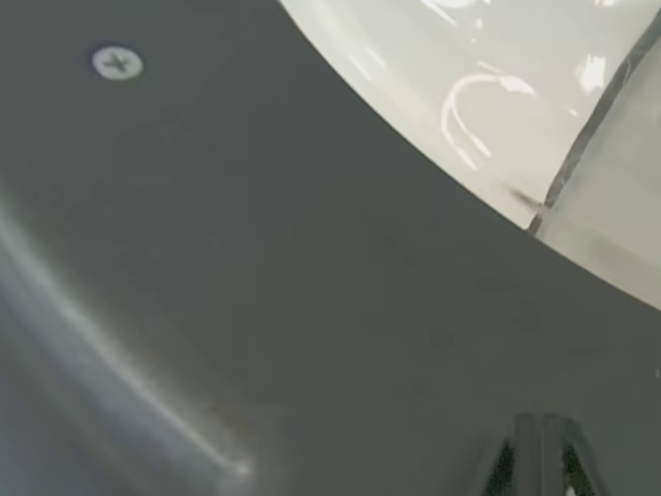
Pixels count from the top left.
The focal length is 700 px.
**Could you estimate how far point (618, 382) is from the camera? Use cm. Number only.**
12.0

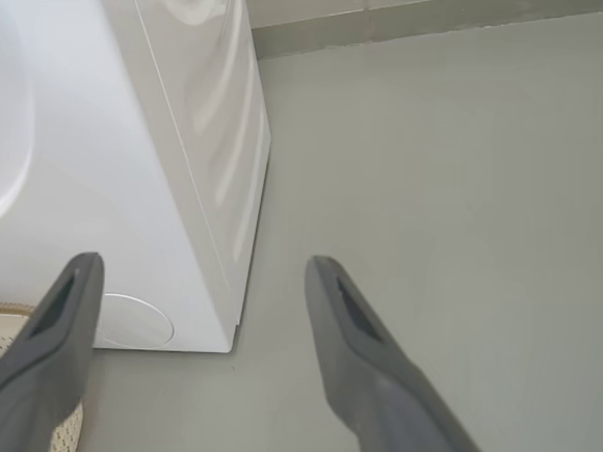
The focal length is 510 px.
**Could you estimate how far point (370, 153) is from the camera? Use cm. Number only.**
80.9

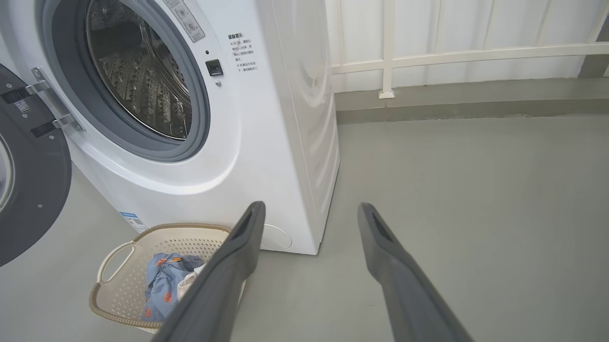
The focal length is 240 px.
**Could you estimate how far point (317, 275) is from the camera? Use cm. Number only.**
53.3

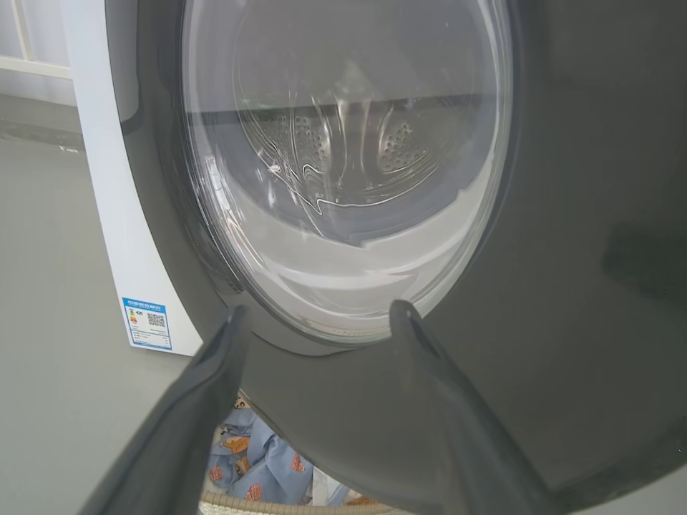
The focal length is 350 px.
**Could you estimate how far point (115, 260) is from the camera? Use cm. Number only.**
47.1

